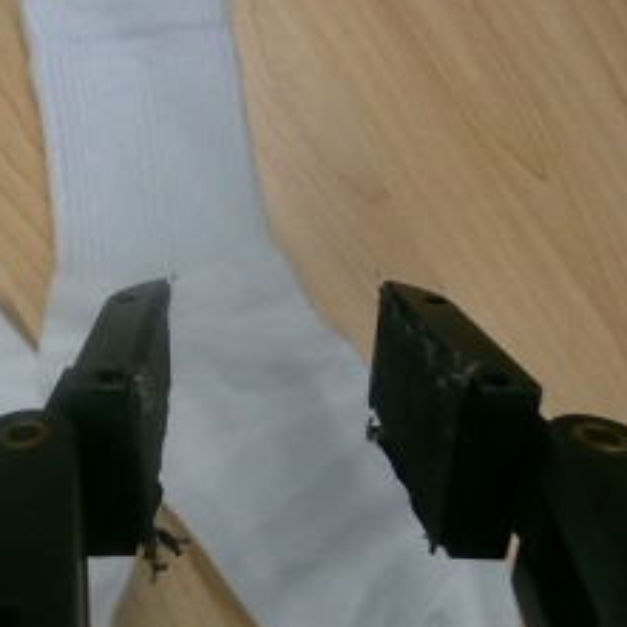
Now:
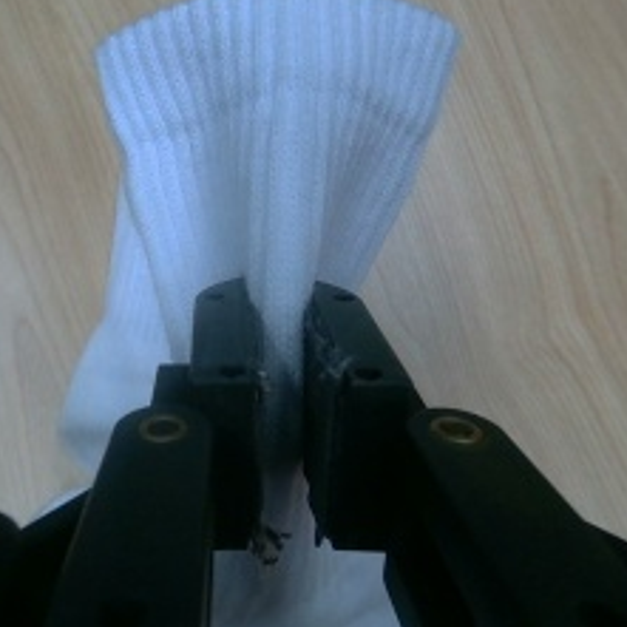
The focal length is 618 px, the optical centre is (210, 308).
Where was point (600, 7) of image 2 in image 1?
out of view
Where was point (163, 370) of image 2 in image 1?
on the gripper
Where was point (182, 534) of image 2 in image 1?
on the gripper
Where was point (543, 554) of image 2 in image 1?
on the gripper
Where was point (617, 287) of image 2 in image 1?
[270, 82]
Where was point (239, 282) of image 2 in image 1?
moved
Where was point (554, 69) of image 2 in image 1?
out of view
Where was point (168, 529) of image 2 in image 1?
on the gripper
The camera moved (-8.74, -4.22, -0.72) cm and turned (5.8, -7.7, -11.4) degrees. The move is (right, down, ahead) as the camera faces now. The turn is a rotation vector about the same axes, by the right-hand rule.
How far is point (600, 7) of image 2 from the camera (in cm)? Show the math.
In image 1: out of view, so can't triangulate
Estimated depth ≈ 25.0 cm
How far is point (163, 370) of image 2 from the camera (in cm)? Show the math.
In image 1: it moves with the camera, so can't triangulate
Estimated depth ≈ 8.6 cm
